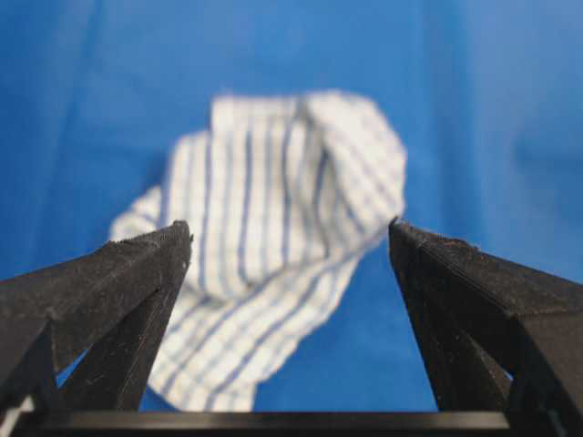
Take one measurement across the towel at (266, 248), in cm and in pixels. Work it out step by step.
True size ≈ 14.9 cm
Edges: (166, 170), (337, 305)
Size in pixels = √((337 - 166)² + (305 - 170)²) = 218 px
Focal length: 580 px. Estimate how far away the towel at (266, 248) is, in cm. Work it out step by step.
Distance from the camera = focal length · true size / size in pixels = 580 · 14.9 / 218 = 39.6 cm
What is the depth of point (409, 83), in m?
0.46
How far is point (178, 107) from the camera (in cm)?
45.6
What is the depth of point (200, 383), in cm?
34.2
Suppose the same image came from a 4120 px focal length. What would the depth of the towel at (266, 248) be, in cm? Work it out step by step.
Distance from the camera = focal length · true size / size in pixels = 4120 · 14.9 / 218 = 281.6 cm
